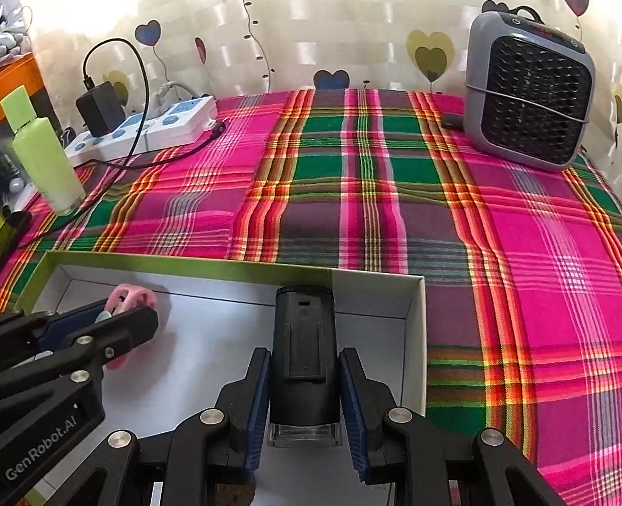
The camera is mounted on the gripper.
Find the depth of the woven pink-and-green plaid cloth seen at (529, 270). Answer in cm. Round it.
15 cm.

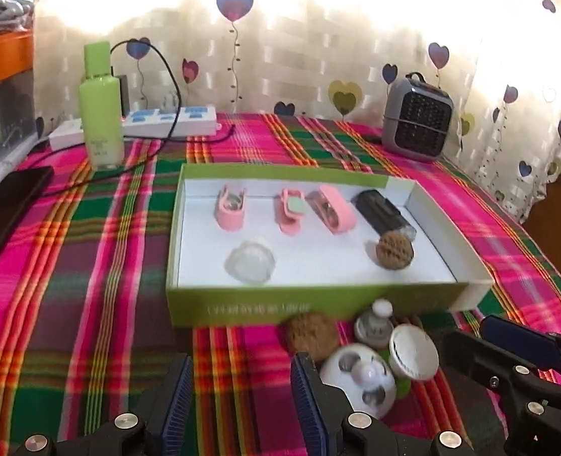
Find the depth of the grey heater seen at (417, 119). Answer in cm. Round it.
44 cm.

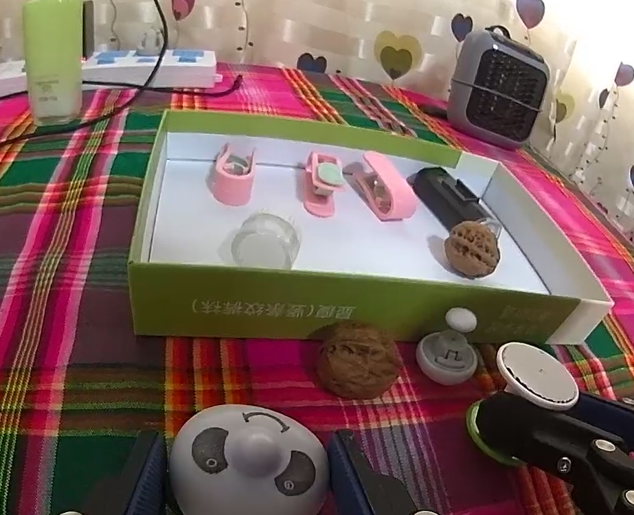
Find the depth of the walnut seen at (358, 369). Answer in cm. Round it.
14 cm.

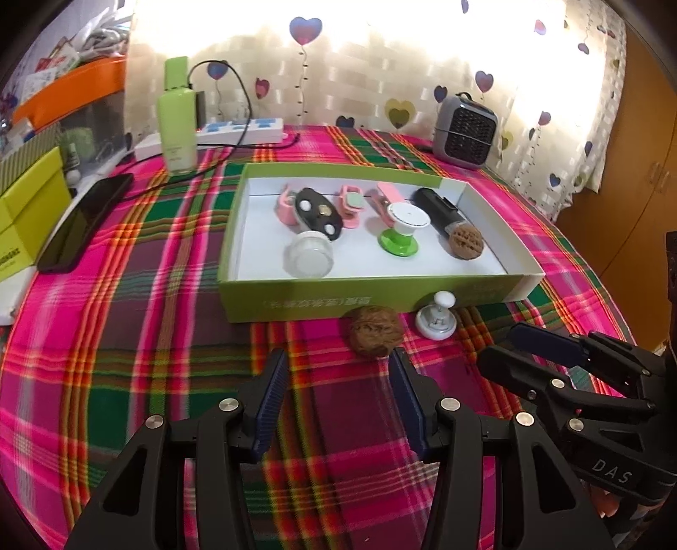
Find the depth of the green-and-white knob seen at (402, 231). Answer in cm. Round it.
19 cm.

